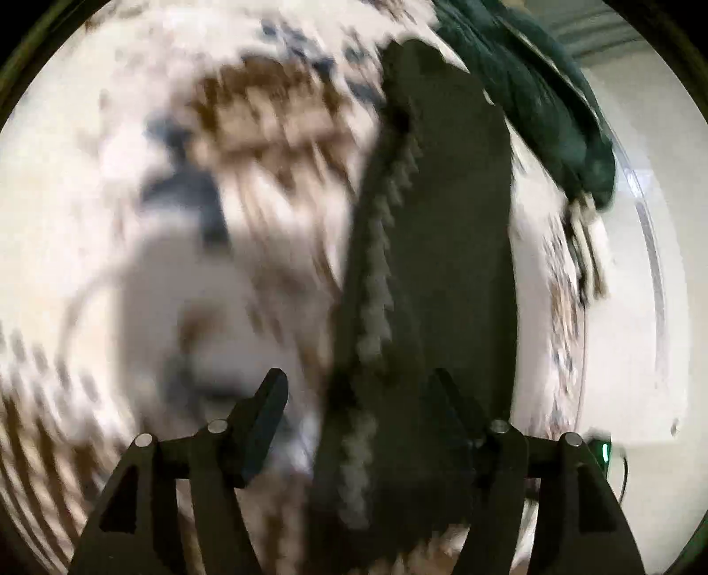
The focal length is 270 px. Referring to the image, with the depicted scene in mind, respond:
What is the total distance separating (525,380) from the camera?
30.0cm

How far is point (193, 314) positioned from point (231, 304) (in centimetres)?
2.0

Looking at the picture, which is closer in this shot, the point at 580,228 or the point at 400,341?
the point at 400,341

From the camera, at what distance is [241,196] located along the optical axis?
0.428 feet

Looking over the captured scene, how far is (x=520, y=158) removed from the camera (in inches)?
16.33

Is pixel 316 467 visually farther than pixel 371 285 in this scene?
No

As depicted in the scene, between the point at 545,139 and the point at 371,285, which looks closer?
the point at 371,285

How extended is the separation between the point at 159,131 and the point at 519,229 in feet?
1.390

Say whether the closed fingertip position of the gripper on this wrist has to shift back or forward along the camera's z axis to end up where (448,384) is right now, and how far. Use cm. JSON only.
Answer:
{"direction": "back", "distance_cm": 3.9}

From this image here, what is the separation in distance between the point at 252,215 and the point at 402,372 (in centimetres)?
13.2

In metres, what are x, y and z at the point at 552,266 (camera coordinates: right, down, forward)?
(0.383, -0.062, 0.432)

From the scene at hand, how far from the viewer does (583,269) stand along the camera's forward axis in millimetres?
551

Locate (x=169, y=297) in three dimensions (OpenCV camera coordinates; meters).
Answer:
(-0.088, 0.000, 0.106)

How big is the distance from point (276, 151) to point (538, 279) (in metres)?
0.411

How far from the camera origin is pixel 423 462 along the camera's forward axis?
6.19 inches

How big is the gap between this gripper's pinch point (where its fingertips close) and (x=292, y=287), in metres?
0.055

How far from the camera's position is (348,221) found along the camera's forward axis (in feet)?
0.552

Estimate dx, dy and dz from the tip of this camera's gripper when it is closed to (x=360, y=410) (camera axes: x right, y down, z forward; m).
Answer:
(0.002, 0.034, 0.027)

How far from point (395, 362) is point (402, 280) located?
0.056m

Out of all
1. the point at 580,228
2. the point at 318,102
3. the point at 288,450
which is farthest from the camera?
the point at 580,228

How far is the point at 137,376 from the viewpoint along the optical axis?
92 millimetres

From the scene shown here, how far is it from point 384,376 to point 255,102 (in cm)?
20.0

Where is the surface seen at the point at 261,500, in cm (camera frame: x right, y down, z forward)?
(-5.4, 11.4, 11.5)

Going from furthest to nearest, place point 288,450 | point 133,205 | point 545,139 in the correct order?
1. point 545,139
2. point 288,450
3. point 133,205

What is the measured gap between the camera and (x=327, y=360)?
0.151 meters

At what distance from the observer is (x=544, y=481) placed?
5.6 centimetres

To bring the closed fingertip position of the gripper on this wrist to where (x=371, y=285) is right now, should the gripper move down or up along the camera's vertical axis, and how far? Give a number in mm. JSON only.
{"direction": "up", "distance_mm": 43}
